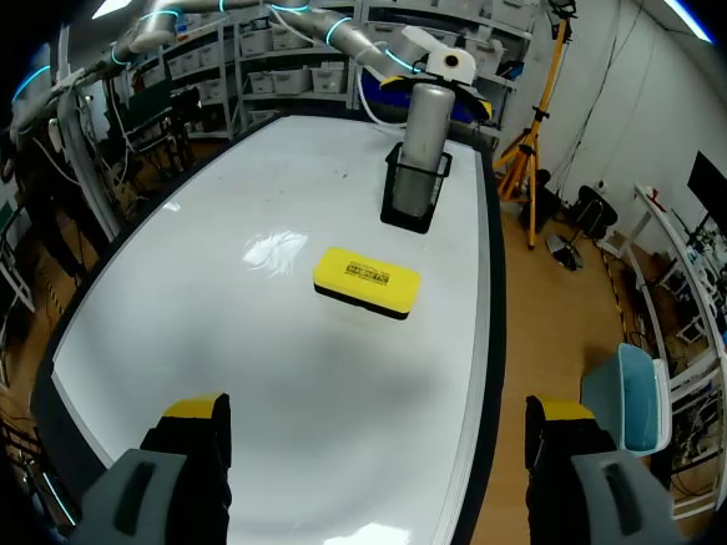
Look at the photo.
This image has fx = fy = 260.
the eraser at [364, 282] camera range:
10.7in
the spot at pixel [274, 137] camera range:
22.6in
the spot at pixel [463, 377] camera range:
9.2in
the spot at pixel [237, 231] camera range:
13.8in
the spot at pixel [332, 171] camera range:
18.2in
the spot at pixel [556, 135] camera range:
65.0in
